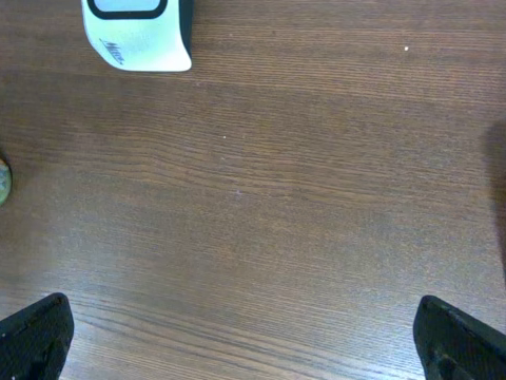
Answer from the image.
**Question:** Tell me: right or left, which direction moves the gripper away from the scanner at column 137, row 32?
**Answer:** Right

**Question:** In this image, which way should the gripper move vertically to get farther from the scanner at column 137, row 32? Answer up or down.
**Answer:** Down

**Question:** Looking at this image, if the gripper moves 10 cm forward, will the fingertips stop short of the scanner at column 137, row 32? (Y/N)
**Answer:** Y

